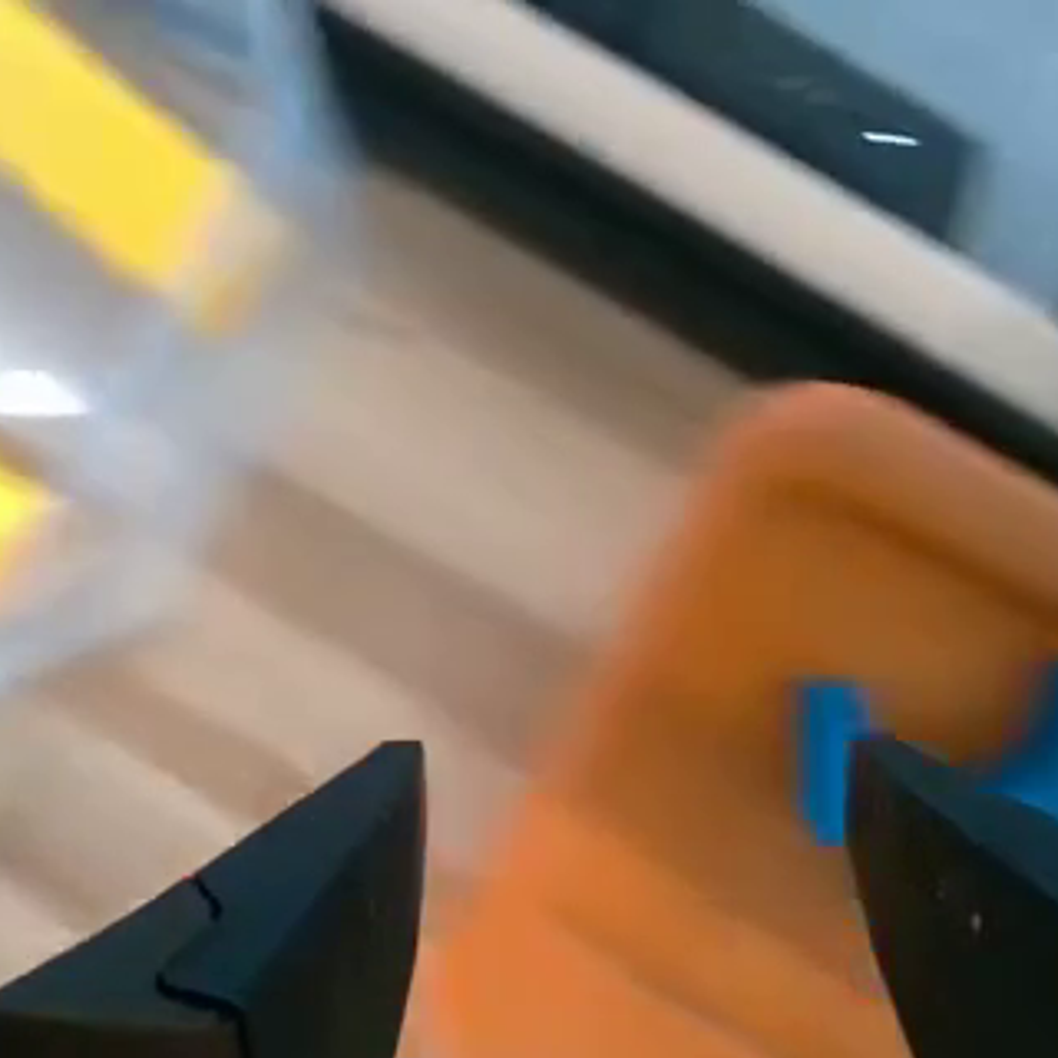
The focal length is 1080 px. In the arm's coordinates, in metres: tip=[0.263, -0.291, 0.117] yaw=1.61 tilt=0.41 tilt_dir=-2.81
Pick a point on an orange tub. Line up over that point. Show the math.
Orange tub: at (662, 1026)
Going straight down, the gripper lands at: (664, 702)
Error right in the picture ≈ 0.000 m
Error up in the picture ≈ -0.071 m
Picture right, in the arm's axes = (cos(yaw), sin(yaw)) = (cos(1.61), sin(1.61)) = (-0.039, 0.999)
Picture up, in the arm's axes = (-sin(yaw), cos(yaw)) = (-0.999, -0.039)
Move = error right · picture right + error up · picture up = 0.000 · (-0.039, 0.999) + (-0.071) · (-0.999, -0.039) = (0.071, 0.003) m
Goal = tip + move = (0.263, -0.291) + (0.071, 0.003) = (0.334, -0.288) m
Length of the move = √(0.071² + 0.003²) = 0.071 m
Lined up already (within 0.02 m)? 0.071 ≥ 0.02, so no
